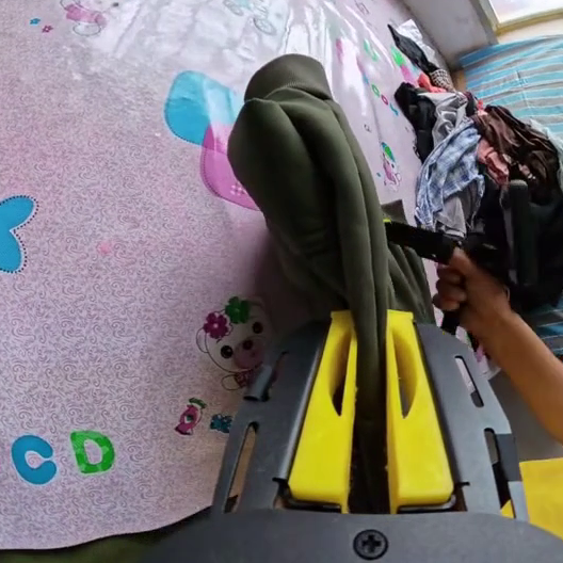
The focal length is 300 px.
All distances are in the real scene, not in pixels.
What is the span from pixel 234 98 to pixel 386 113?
0.623 metres

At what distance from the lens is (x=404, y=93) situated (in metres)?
0.975

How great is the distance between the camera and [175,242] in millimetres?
376

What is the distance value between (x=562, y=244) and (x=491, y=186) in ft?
1.613

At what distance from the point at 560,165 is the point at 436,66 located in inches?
37.11

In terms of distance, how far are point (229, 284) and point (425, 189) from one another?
30.47 inches

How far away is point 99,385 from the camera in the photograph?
28.1 cm

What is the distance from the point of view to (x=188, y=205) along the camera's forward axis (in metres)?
0.396

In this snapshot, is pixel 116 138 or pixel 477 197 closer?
pixel 116 138

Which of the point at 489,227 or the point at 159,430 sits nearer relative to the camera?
the point at 159,430

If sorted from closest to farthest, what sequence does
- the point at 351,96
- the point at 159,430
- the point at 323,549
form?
the point at 323,549 < the point at 159,430 < the point at 351,96

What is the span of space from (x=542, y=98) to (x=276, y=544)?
251.9 centimetres

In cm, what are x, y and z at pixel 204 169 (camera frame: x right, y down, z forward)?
(-11.5, -16.0, 42.0)

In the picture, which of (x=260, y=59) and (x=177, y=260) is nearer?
(x=177, y=260)

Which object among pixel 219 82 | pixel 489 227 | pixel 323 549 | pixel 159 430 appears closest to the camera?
pixel 323 549

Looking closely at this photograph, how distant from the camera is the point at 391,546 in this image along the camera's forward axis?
0.125ft

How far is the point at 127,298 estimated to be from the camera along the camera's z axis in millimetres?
324

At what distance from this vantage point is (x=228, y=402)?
37.3 centimetres

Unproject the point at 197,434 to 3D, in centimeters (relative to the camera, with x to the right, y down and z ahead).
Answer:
(-10.9, 17.8, 33.2)

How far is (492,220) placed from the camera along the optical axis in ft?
3.123

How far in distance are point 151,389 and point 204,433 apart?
3.31 inches

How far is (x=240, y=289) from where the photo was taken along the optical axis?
42.4 cm

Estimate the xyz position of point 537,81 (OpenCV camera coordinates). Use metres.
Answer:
(1.664, -1.537, 1.346)
